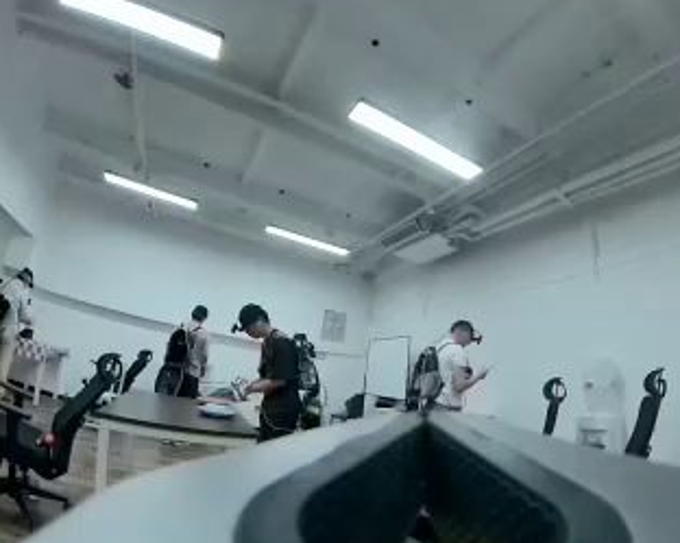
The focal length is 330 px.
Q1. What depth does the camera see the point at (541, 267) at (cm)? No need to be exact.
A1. Close to 301 centimeters.

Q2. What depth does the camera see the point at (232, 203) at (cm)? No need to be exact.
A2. Close to 483 centimeters.

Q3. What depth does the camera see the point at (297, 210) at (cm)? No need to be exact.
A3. Close to 460 centimeters.

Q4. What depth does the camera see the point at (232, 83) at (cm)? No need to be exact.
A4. Close to 274 centimeters.

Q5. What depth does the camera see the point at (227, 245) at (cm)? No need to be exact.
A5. Close to 527 centimeters.

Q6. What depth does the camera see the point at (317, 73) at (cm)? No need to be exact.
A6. Close to 277 centimeters.

